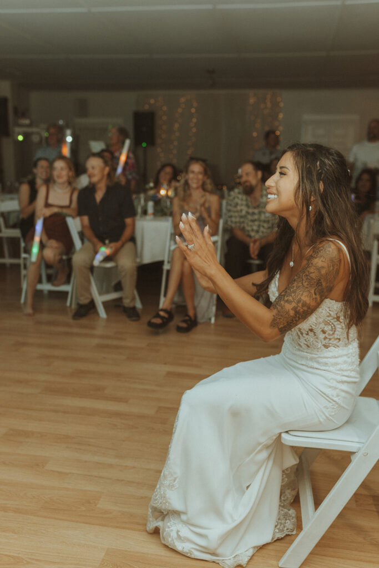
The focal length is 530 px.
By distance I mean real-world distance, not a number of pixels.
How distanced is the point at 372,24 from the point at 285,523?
4.86 m

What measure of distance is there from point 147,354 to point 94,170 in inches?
70.3

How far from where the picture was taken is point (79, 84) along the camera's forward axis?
31.4 ft

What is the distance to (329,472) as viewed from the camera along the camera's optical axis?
214cm

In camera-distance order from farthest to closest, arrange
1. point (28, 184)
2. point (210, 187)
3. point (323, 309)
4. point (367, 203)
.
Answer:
point (367, 203) → point (28, 184) → point (210, 187) → point (323, 309)

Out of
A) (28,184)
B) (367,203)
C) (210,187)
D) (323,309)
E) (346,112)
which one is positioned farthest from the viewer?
(346,112)

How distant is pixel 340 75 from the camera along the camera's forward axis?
316 inches

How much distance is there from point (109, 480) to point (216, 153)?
9410mm

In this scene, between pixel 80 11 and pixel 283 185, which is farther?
pixel 80 11

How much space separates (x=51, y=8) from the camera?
4.70 meters

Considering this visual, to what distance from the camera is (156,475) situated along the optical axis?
2.06 m

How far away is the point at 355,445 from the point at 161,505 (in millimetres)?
607

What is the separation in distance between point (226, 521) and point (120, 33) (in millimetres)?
5216

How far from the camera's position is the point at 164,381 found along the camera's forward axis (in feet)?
9.87

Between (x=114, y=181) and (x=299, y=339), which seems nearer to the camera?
(x=299, y=339)

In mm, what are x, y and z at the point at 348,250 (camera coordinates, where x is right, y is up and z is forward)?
(463, 96, 1557)

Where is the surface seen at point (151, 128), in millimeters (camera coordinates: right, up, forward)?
(-749, 3090, 10602)

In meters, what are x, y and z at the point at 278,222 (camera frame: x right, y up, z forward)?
(0.31, 0.21, 1.85)

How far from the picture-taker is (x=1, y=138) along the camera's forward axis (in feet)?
34.0

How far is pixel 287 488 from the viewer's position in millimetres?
1861

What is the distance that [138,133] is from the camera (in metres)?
10.6

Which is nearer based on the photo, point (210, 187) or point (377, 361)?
point (377, 361)

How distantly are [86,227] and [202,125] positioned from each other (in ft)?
22.8
